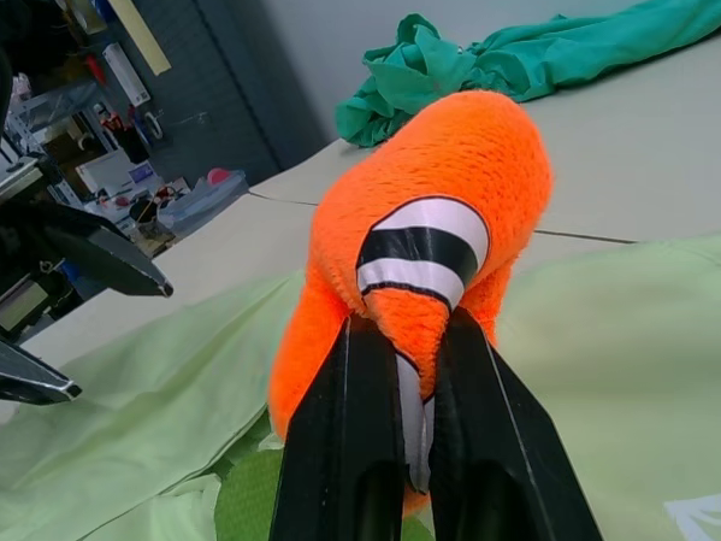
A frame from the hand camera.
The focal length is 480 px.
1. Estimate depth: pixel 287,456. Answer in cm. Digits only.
6.2
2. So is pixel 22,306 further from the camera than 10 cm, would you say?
Yes.
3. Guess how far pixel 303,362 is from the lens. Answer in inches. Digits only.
3.9
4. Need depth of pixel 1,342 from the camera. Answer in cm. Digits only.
15.3
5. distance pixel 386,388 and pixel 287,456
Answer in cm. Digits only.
1.6
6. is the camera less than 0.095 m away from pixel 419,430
Yes.
